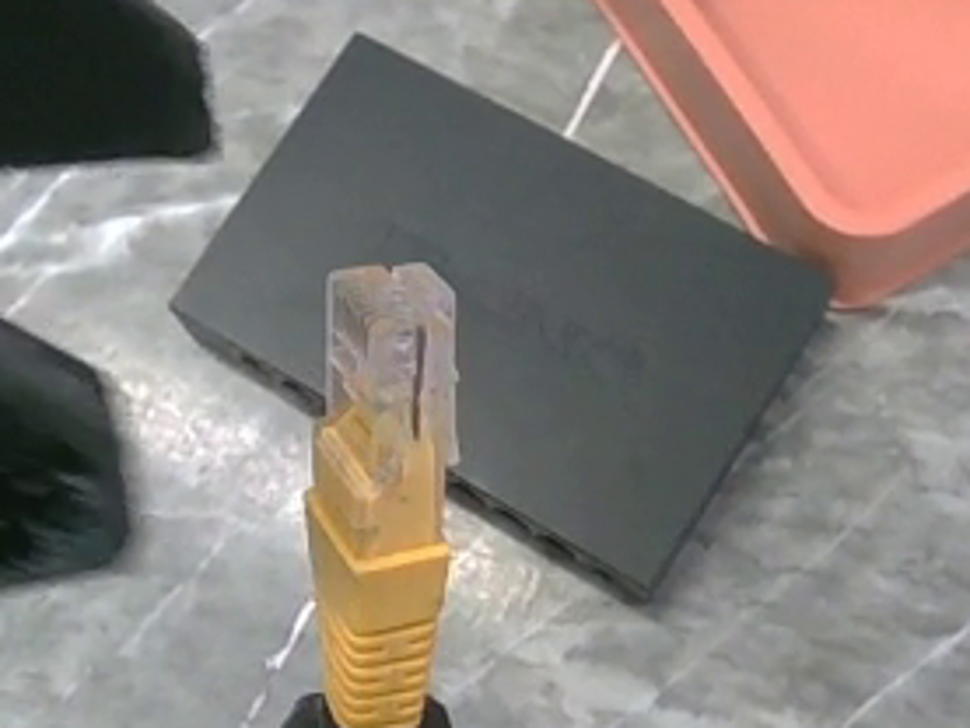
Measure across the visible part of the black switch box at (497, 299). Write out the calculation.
Real size ≈ 15.9 cm
Edges: (265, 162), (744, 445)
Size in pixels = √((744 - 265)² + (445 - 162)²) = 556 px
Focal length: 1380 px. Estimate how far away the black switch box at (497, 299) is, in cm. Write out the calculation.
Distance = focal length × real size / size in pixels = 1380 × 15.9 / 556 = 39.5 cm
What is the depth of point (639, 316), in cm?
37.5
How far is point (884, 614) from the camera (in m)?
0.376
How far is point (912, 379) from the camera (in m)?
0.387
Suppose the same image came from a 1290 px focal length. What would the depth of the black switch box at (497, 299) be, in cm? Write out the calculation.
Distance = focal length × real size / size in pixels = 1290 × 15.9 / 556 = 36.9 cm
